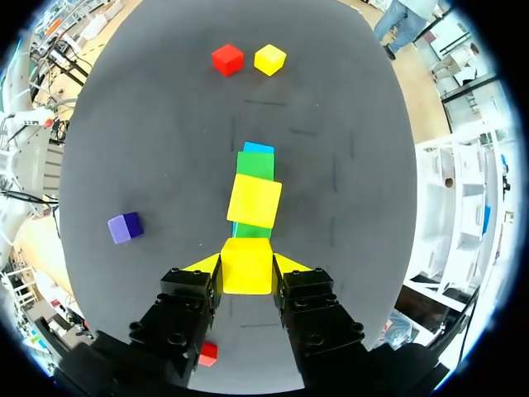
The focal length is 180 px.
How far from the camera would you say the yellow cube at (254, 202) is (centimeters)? 10.9 centimeters
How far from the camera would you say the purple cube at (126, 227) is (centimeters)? 15.4 centimeters
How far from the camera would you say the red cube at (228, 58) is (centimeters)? 16.7 centimeters
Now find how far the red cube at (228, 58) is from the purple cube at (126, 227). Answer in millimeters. 233 millimeters
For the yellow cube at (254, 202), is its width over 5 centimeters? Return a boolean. False
